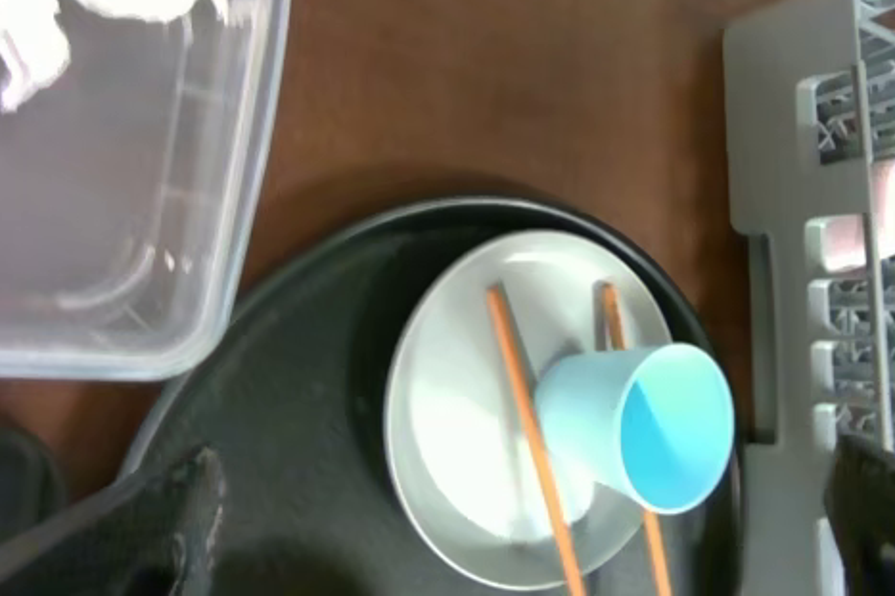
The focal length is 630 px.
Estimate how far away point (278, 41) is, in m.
0.20
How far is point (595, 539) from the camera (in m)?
0.35
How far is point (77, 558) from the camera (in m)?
0.07
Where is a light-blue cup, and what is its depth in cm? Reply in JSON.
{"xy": [650, 432], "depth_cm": 32.8}
